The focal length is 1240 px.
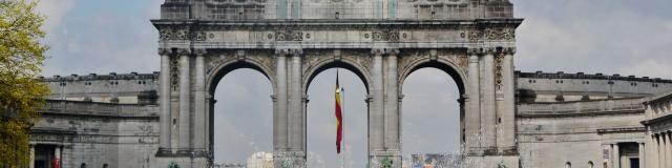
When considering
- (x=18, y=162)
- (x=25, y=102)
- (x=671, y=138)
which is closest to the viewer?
(x=25, y=102)

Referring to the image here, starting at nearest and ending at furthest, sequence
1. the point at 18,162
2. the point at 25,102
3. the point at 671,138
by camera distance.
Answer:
1. the point at 25,102
2. the point at 18,162
3. the point at 671,138

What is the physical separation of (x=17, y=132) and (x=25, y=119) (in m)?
2.02

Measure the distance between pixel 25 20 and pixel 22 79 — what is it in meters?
2.85

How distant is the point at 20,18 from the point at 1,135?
5521mm

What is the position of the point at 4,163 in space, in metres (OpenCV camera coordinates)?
(-15.69, 3.75, 58.78)

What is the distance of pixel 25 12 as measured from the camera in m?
57.5

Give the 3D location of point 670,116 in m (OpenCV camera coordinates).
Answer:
(20.95, 2.01, 77.75)

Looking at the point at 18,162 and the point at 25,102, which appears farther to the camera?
the point at 18,162

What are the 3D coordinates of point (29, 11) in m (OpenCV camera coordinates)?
(-14.17, -3.38, 57.44)

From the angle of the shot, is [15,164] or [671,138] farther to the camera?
[671,138]

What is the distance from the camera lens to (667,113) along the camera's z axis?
7969cm

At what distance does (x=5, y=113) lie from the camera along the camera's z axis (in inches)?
2709

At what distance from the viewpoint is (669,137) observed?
79.5 meters

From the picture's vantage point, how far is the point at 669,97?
78875 millimetres

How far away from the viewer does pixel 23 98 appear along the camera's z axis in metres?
56.0

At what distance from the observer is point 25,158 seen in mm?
59250

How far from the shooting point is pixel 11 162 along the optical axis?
5838 centimetres

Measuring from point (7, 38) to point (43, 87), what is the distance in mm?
3060

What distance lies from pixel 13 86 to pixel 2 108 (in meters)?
2.53

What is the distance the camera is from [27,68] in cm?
5688

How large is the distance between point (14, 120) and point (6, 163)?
102 inches
